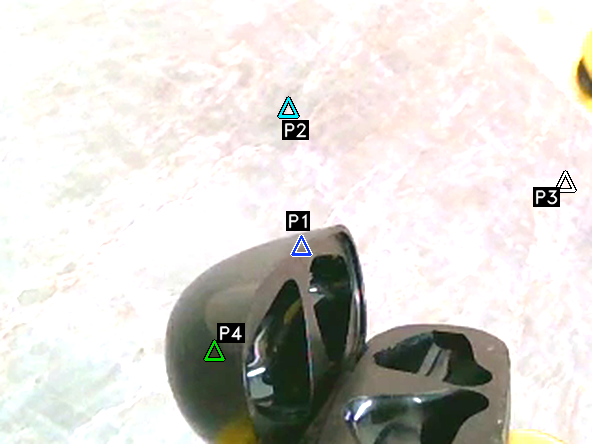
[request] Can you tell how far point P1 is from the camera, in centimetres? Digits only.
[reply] 8.6
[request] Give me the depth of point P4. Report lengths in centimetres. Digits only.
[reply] 7.1
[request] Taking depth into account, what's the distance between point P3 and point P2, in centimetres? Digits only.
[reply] 24.2
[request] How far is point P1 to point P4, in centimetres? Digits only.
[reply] 2.0
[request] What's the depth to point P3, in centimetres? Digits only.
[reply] 55.0
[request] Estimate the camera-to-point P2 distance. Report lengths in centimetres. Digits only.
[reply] 44.8
